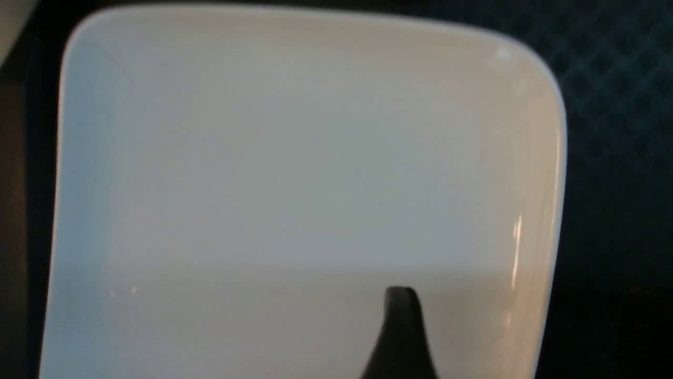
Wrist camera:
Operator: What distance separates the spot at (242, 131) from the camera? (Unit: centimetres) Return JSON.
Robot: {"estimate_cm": 22.7}
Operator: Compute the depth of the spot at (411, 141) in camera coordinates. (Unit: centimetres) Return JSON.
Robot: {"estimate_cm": 20.7}
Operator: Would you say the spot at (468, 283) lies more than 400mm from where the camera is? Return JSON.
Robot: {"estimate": false}
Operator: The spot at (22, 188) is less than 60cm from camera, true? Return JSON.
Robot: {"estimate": true}
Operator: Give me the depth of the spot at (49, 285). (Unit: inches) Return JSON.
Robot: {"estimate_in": 10.4}
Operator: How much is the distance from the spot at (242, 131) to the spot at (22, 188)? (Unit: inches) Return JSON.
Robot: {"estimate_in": 5.6}
